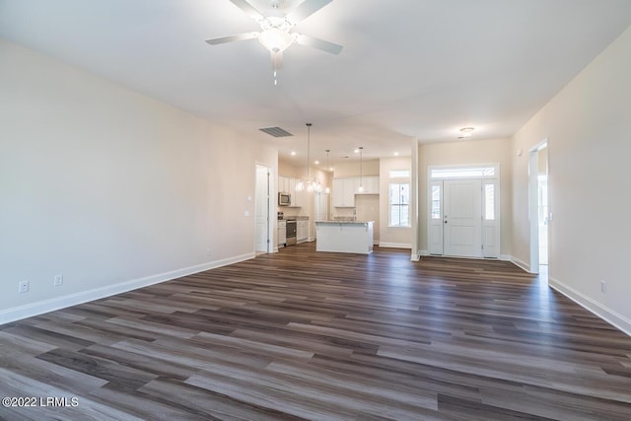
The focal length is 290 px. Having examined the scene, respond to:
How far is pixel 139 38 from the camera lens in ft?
9.78

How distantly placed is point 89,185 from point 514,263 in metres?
7.98

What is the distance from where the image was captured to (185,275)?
5156 millimetres

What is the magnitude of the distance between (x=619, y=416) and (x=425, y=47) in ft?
10.8

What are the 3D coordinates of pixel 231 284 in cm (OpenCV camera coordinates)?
(-134, 118, 462)

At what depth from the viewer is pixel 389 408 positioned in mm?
1680

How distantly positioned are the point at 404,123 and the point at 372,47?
2935 millimetres

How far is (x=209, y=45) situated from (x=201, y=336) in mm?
2952

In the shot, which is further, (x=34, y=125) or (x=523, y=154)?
(x=523, y=154)

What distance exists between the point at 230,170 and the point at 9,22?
3807mm

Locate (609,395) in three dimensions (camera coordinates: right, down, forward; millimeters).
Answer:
(1824, 1149, 1800)

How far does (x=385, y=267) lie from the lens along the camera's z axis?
239 inches

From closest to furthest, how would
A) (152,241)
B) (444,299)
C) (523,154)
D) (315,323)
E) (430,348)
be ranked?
1. (430,348)
2. (315,323)
3. (444,299)
4. (152,241)
5. (523,154)

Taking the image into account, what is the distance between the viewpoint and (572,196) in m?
3.88

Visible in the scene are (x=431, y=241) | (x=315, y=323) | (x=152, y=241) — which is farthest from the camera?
(x=431, y=241)

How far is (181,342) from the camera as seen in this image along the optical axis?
99.7 inches

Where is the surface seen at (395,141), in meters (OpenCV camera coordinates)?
(2.03, -1.74, 7.33)

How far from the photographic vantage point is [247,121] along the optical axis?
224 inches

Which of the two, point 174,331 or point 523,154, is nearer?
point 174,331

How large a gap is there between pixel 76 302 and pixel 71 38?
9.79 ft

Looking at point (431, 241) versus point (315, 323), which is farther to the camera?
point (431, 241)

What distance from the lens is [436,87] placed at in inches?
161

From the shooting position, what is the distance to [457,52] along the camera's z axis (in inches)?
127
